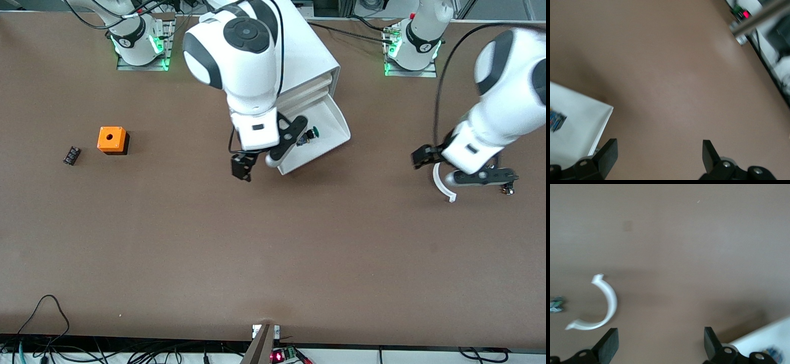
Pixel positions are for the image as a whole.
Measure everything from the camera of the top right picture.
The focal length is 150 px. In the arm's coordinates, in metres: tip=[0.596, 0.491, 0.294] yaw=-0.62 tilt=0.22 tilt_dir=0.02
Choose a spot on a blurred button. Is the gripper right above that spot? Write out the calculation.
Blurred button: pixel (555, 121)
Where the gripper would land: (650, 111)
Gap right in the picture ≈ -0.215 m
Gap up in the picture ≈ -0.004 m
Picture right, in the arm's axes = (cos(yaw), sin(yaw)) = (cos(-0.62), sin(-0.62)) = (0.814, -0.581)
Picture up, in the arm's axes = (-sin(yaw), cos(yaw)) = (0.581, 0.814)
Move = gap right × picture right + gap up × picture up = -0.215 × (0.814, -0.581) + (-0.004) × (0.581, 0.814) = (-0.177, 0.122) m
New position = tip + move = (0.596, 0.491) + (-0.177, 0.122) = (0.419, 0.613) m
Length of the move = √((-0.177)² + 0.122²) = 0.215 m
Lined up (within 0.02 m)? 0.215 ≥ 0.02, so no
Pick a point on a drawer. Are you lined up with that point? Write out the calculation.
Drawer: pixel (576, 127)
Where the gripper would land: (650, 111)
Gap right in the picture ≈ -0.181 m
Gap up in the picture ≈ -0.025 m
Picture right, in the arm's axes = (cos(yaw), sin(yaw)) = (cos(-0.62), sin(-0.62)) = (0.814, -0.581)
Picture up, in the arm's axes = (-sin(yaw), cos(yaw)) = (0.581, 0.814)
Move = gap right × picture right + gap up × picture up = -0.181 × (0.814, -0.581) + (-0.025) × (0.581, 0.814) = (-0.162, 0.085) m
New position = tip + move = (0.596, 0.491) + (-0.162, 0.085) = (0.434, 0.576) m
Length of the move = √((-0.162)² + 0.085²) = 0.183 m
Lined up (within 0.02 m)? 0.183 ≥ 0.02, so no
